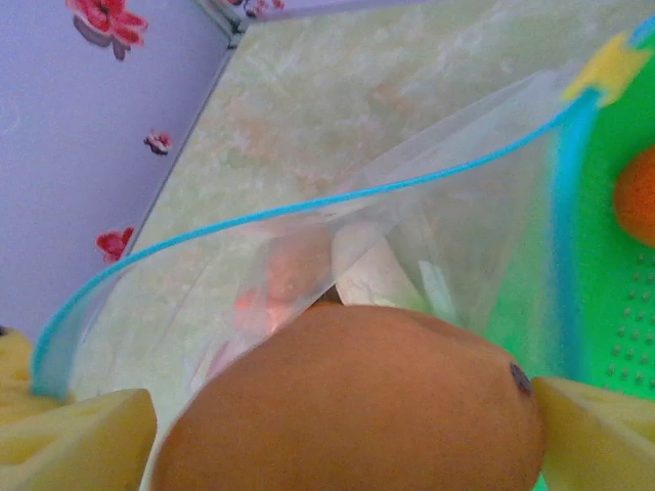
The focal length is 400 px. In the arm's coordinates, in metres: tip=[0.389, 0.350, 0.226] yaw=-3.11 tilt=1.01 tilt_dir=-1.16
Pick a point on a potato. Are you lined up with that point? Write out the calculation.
Potato: pixel (348, 389)
Spot straight below the gripper: (337, 402)
Error right in the picture: about 0.009 m
Error up in the picture: about 0.001 m
Picture right, in the arm's axes = (cos(yaw), sin(yaw)) = (cos(-3.11), sin(-3.11)) = (-1.000, -0.032)
Picture up, in the arm's axes = (-sin(yaw), cos(yaw)) = (0.032, -1.000)
Move = error right * picture right + error up * picture up = 0.009 * (-1.000, -0.032) + 0.001 * (0.032, -1.000) = (-0.009, -0.001) m
Goal = tip + move = (0.389, 0.350) + (-0.009, -0.001) = (0.380, 0.349) m
Distance to move = sqrt((-0.009)^2 + (-0.001)^2) = 0.009 m
Lined up (within 0.02 m)? 0.009 < 0.02, so yes
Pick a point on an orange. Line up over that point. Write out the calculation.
Orange: pixel (637, 194)
Spot straight below the gripper: (337, 402)
Error right in the picture: about 0.100 m
Error up in the picture: about 0.109 m
Picture right, in the arm's axes = (cos(yaw), sin(yaw)) = (cos(-3.11), sin(-3.11)) = (-1.000, -0.032)
Picture up, in the arm's axes = (-sin(yaw), cos(yaw)) = (0.032, -1.000)
Move = error right * picture right + error up * picture up = 0.100 * (-1.000, -0.032) + 0.109 * (0.032, -1.000) = (-0.097, -0.112) m
Goal = tip + move = (0.389, 0.350) + (-0.097, -0.112) = (0.292, 0.238) m
Distance to move = sqrt((-0.097)^2 + (-0.112)^2) = 0.148 m
Lined up before moving (within 0.02 m)? 0.148 >= 0.02, so no
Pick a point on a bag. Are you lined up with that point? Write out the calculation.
Bag: pixel (256, 276)
Spot straight below the gripper: (337, 402)
Error right in the picture: about -0.208 m
Error up in the picture: about 0.149 m
Picture right, in the arm's axes = (cos(yaw), sin(yaw)) = (cos(-3.11), sin(-3.11)) = (-1.000, -0.032)
Picture up, in the arm's axes = (-sin(yaw), cos(yaw)) = (0.032, -1.000)
Move = error right * picture right + error up * picture up = -0.208 * (-1.000, -0.032) + 0.149 * (0.032, -1.000) = (0.213, -0.142) m
Goal = tip + move = (0.389, 0.350) + (0.213, -0.142) = (0.602, 0.208) m
Distance to move = sqrt(0.213^2 + (-0.142)^2) = 0.256 m
Lined up (within 0.02 m)? 0.256 >= 0.02, so no
